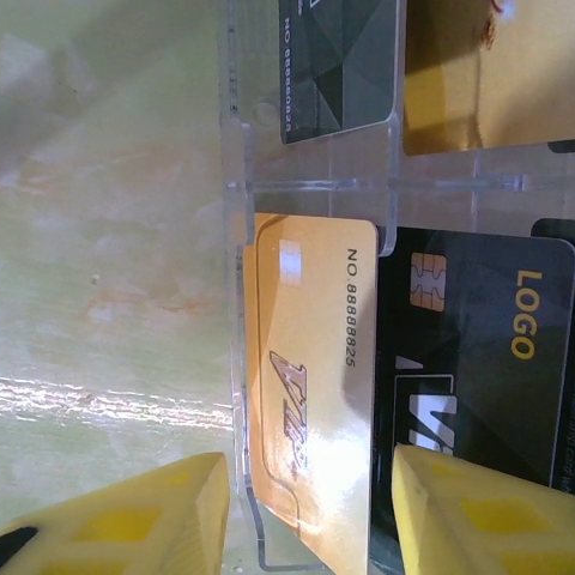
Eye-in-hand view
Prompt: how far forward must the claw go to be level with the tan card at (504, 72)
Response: 0.6 inches

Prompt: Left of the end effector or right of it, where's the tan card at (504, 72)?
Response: right

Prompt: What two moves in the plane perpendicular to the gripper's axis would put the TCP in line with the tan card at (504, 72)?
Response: 1.2 inches to the right / 2.9 inches up

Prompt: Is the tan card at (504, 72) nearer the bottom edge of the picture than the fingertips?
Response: no

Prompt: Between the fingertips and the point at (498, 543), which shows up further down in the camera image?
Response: the point at (498, 543)

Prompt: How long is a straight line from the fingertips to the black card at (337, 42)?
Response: 3.4 inches

